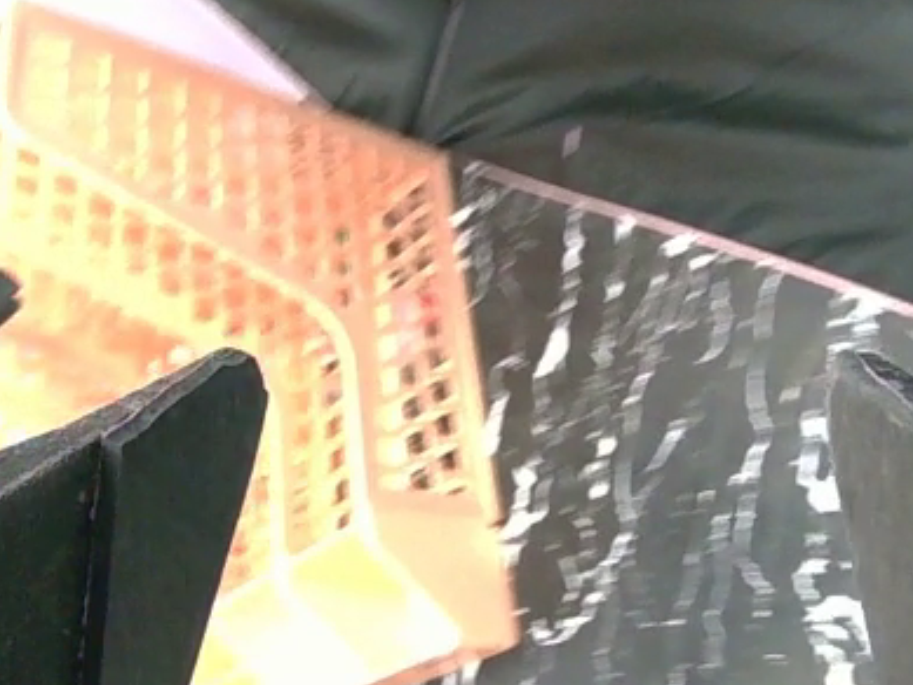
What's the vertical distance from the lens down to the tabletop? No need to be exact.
approx. 383 mm

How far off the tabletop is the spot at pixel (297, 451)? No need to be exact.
approx. 70 mm

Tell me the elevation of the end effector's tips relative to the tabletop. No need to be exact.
approx. 283 mm

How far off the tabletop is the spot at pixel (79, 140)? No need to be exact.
approx. 234 mm

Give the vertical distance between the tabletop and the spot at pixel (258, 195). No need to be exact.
approx. 138 mm

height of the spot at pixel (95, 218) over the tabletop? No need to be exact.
approx. 197 mm

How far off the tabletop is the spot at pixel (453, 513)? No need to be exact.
approx. 31 mm

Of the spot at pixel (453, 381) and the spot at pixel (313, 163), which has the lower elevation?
the spot at pixel (453, 381)

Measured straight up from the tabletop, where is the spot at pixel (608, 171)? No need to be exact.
approx. 0 mm

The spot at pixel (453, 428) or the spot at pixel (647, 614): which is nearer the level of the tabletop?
the spot at pixel (647, 614)

